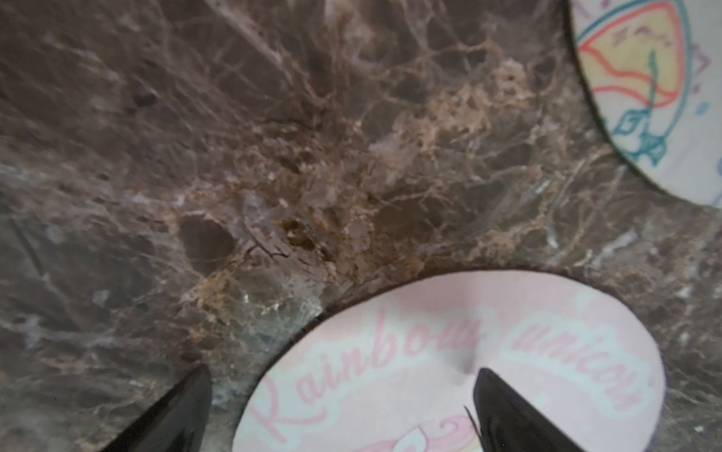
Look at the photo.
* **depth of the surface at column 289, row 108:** 6.8 cm
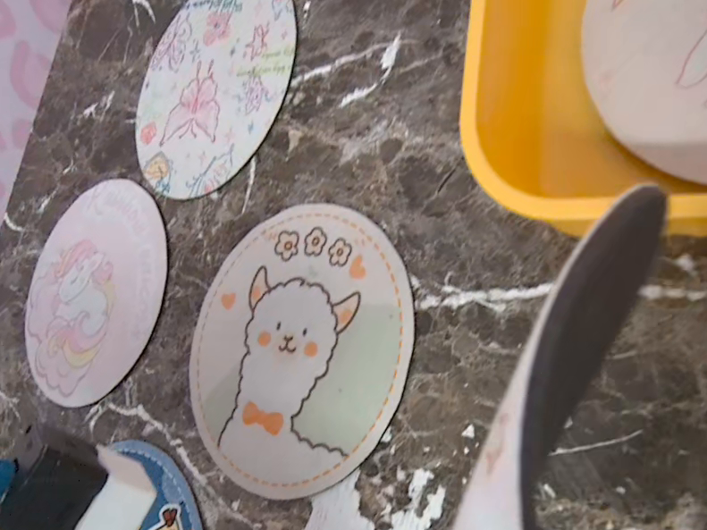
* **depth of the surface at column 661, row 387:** 25.5 cm
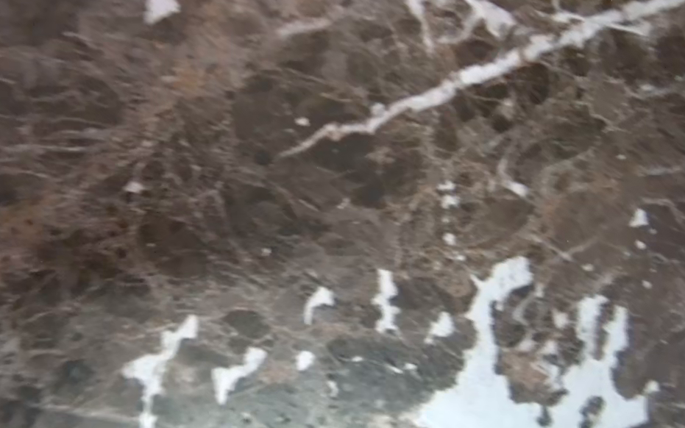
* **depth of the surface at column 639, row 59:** 22.1 cm
